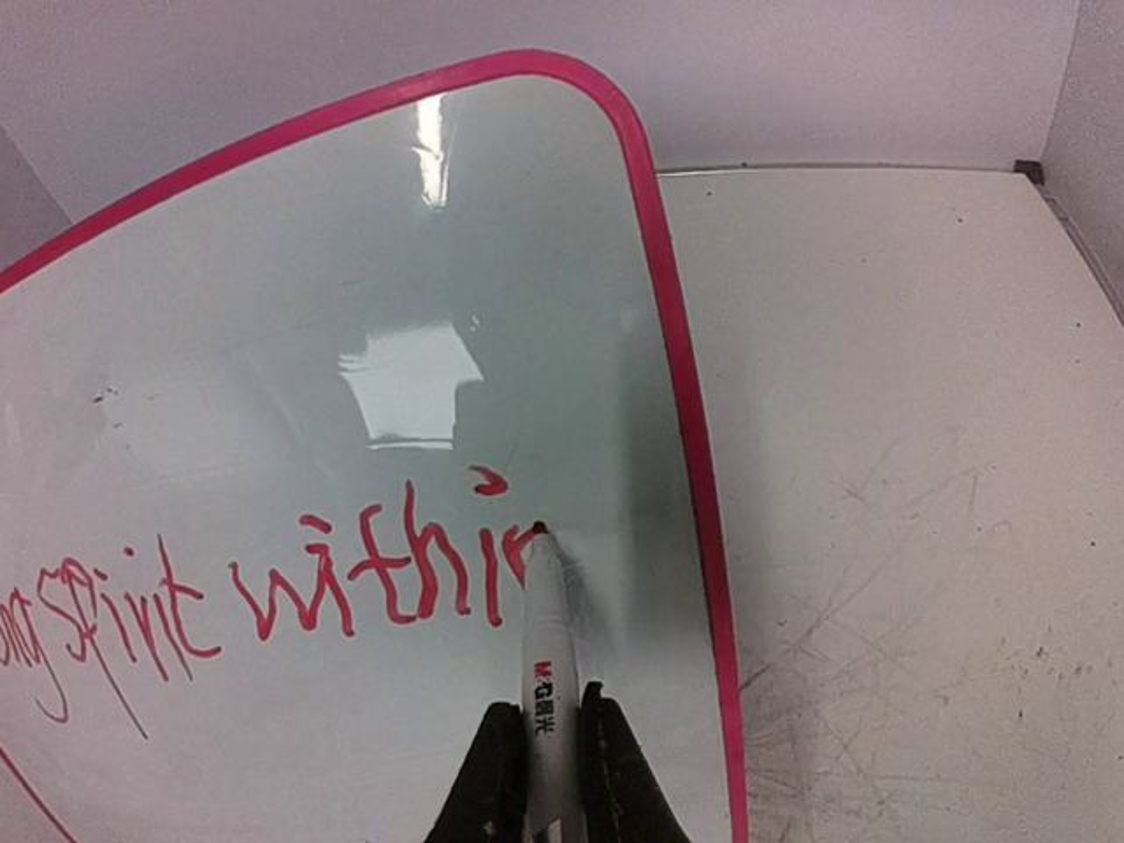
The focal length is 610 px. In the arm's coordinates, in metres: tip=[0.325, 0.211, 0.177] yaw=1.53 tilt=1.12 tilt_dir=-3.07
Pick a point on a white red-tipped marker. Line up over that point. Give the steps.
White red-tipped marker: pixel (541, 606)
Where the gripper would land: (563, 724)
Offset right in the picture ≈ -0.006 m
Offset up in the picture ≈ 0.026 m
Picture right, in the arm's axes = (cos(yaw), sin(yaw)) = (cos(1.53), sin(1.53)) = (0.041, 0.999)
Picture up, in the arm's axes = (-sin(yaw), cos(yaw)) = (-0.999, 0.041)
Move = offset right · picture right + offset up · picture up = -0.006 · (0.041, 0.999) + 0.026 · (-0.999, 0.041) = (-0.026, -0.005) m
Goal = tip + move = (0.325, 0.211) + (-0.026, -0.005) = (0.299, 0.206) m
Distance to move = √((-0.026)² + (-0.005)²) = 0.026 m
Lined up before the move (within 0.02 m)? 0.026 ≥ 0.02, so no
